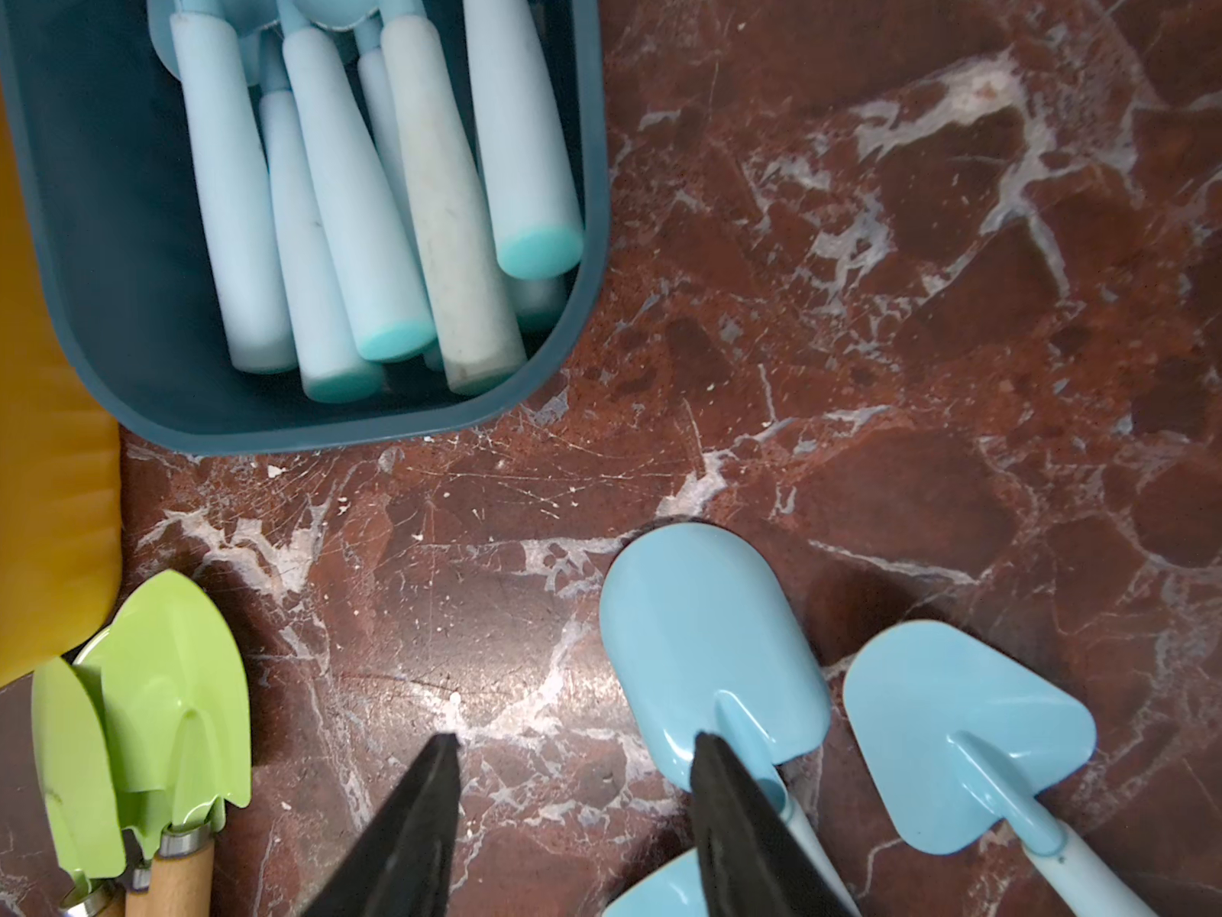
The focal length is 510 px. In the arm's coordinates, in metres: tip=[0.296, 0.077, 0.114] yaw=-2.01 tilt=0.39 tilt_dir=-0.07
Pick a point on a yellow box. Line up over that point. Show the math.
Yellow box: pixel (30, 476)
Spot straight below the gripper: (618, 573)
Gap right in the picture ~ -0.216 m
Gap up in the picture ~ 0.033 m
Picture right, in the arm's axes = (cos(yaw), sin(yaw)) = (cos(-2.01), sin(-2.01)) = (-0.425, -0.905)
Picture up, in the arm's axes = (-sin(yaw), cos(yaw)) = (0.905, -0.425)
Move = gap right * picture right + gap up * picture up = -0.216 * (-0.425, -0.905) + 0.033 * (0.905, -0.425) = (0.122, 0.181) m
Target = tip + move = (0.296, 0.077) + (0.122, 0.181) = (0.418, 0.258) m
Length of the move = sqrt(0.122**2 + 0.181**2) = 0.218 m
Lined up already (within 0.02 m)? 0.218 >= 0.02, so no
